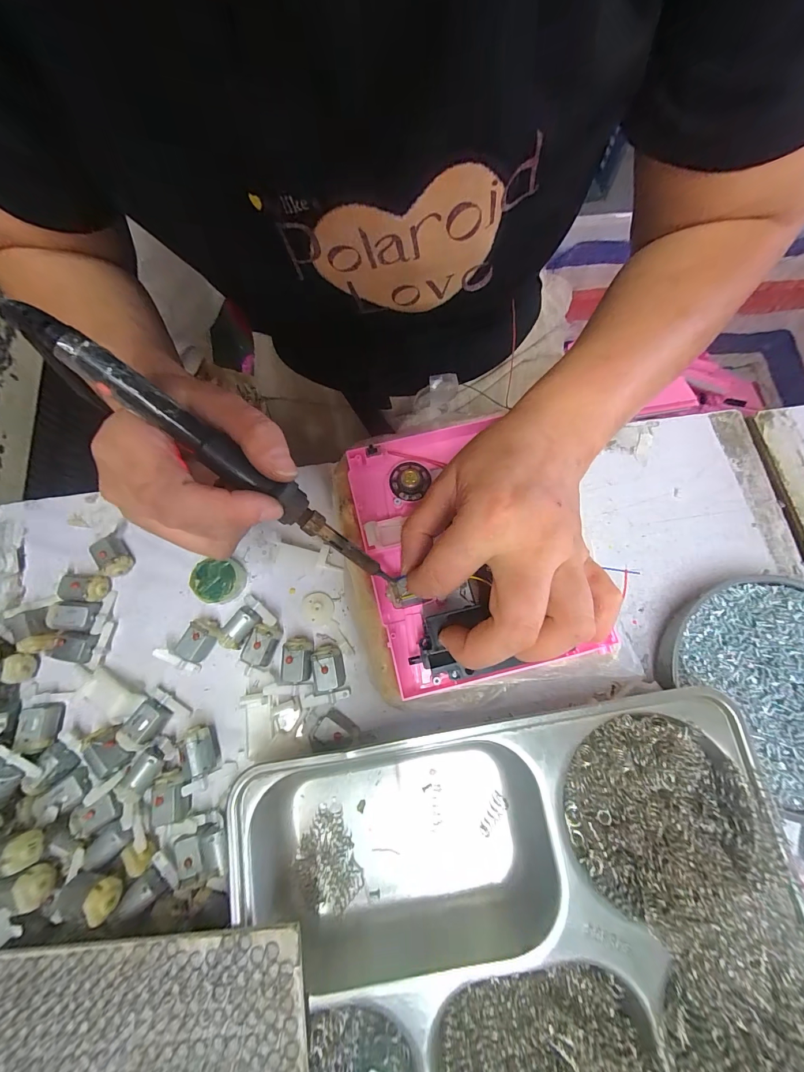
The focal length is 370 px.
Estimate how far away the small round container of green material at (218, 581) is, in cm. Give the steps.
Endpoints: (188, 581), (247, 581)
True size ≈ 4.2 cm
Size in pixels = 247 - 188 = 59 px
Depth = focal length · true size / size in pixels = 370 · 4.2 / 59 = 26.3 cm
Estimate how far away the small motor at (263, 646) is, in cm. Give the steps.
Endpoints: (269, 625), (251, 668)
True size ≈ 3.2 cm
Size in pixels = √((269 - 251)² + (668 - 625)²) = 47 px
Depth = focal length · true size / size in pixels = 370 · 3.2 / 47 = 25.2 cm
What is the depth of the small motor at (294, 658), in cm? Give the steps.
Endpoints: (299, 636), (295, 685)
True size ≈ 3.3 cm
Size in pixels = √((299 - 295)² + (685 - 636)²) = 49 px
Depth = focal length · true size / size in pixels = 370 · 3.3 / 49 = 24.9 cm
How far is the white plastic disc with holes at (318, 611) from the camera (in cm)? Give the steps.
Endpoints: (319, 591), (319, 625)
True size ≈ 2.4 cm
Size in pixels = 625 - 591 = 34 px
Depth = focal length · true size / size in pixels = 370 · 2.4 / 34 = 26.1 cm
